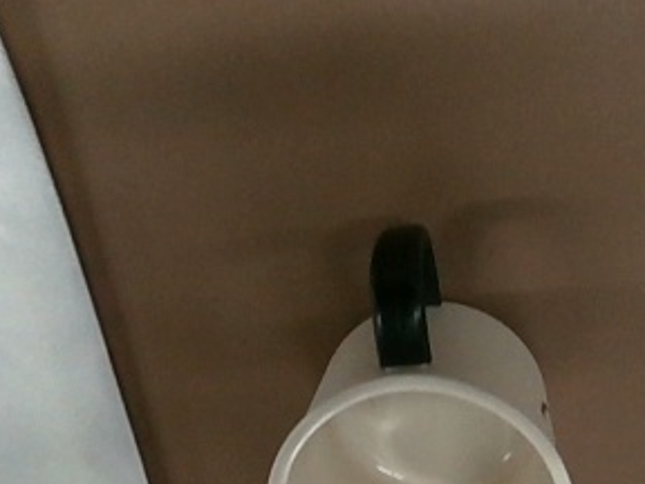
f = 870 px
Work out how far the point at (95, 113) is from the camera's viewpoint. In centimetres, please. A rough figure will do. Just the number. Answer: 34
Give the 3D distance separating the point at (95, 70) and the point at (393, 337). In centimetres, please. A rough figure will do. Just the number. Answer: 15
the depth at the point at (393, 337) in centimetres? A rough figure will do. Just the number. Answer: 26
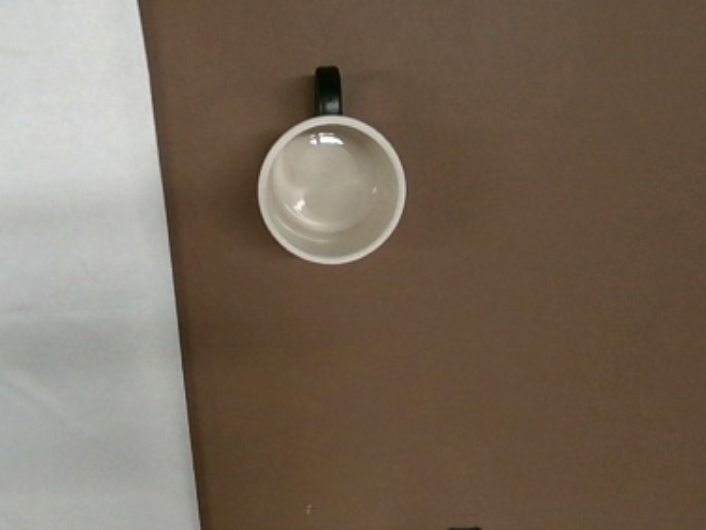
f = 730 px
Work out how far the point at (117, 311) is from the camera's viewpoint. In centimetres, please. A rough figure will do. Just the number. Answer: 56
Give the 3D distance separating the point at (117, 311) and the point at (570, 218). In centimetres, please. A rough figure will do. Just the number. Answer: 36
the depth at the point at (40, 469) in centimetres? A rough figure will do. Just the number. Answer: 58
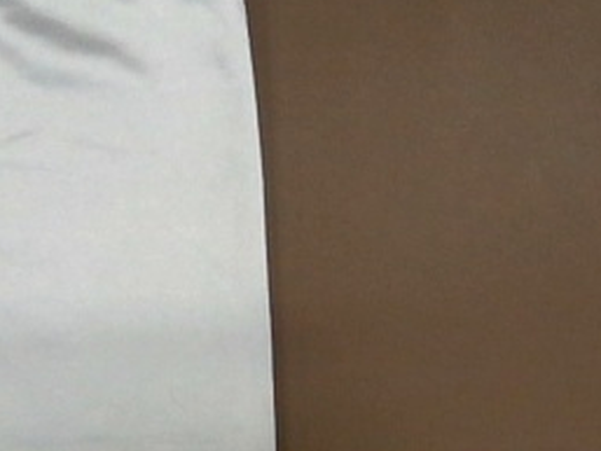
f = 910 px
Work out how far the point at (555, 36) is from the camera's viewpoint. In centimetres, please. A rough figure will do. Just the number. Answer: 59
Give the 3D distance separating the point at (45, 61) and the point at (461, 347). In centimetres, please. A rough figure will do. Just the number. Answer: 33
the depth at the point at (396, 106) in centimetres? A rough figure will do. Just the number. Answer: 60
